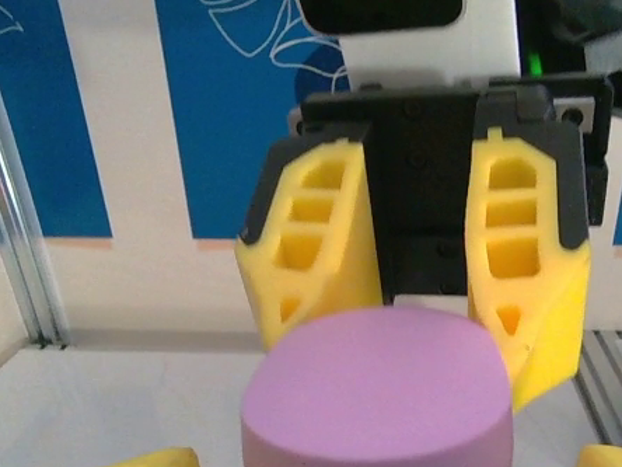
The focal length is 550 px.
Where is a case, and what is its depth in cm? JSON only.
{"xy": [378, 455], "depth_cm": 7.0}
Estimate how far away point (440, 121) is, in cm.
15.2
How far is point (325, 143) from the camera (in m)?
0.144
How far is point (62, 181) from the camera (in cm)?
70.4
